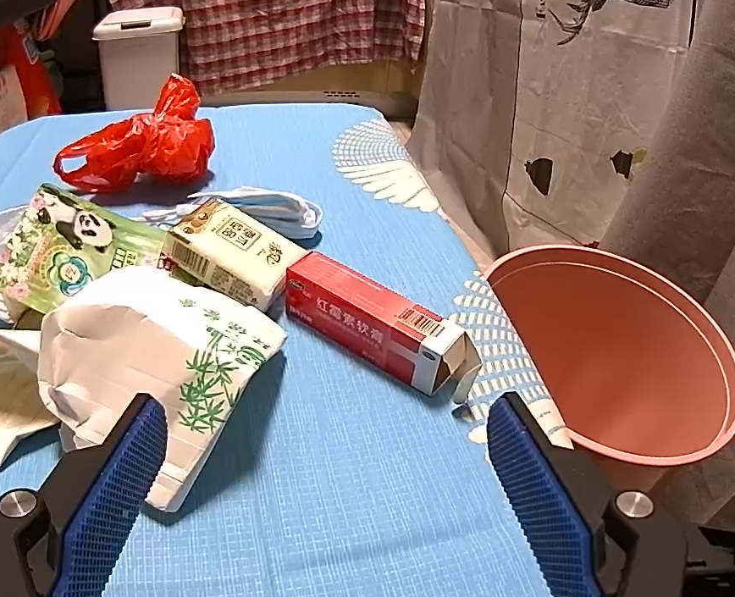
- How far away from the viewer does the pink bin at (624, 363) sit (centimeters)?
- About 49.4 cm
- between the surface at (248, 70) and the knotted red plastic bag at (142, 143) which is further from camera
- The surface at (248, 70)
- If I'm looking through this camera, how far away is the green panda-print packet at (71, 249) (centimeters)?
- About 25.8 cm
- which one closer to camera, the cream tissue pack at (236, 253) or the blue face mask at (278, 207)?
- The cream tissue pack
